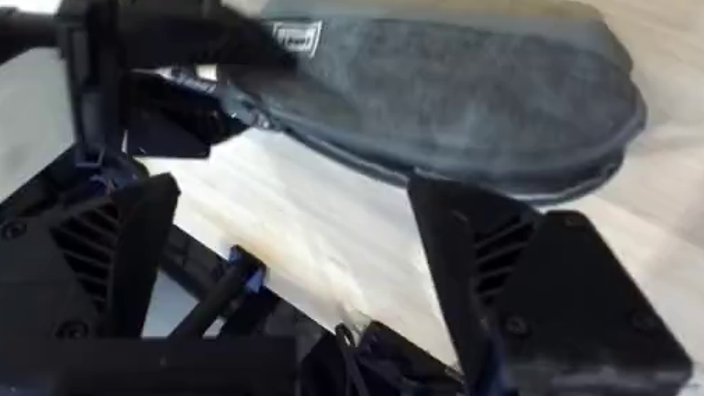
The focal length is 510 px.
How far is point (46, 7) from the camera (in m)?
0.526
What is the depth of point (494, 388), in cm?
10.5
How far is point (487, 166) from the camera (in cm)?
24.0
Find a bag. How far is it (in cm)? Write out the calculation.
Pixel: (466, 88)
Edges: (224, 71), (644, 121)
Size in the image = √((644 − 224)² + (121 − 71)²) = 423 px
Real size ≈ 20.6 cm
Depth = focal length × real size / size in the image = 510 × 20.6 / 423 = 24.8 cm
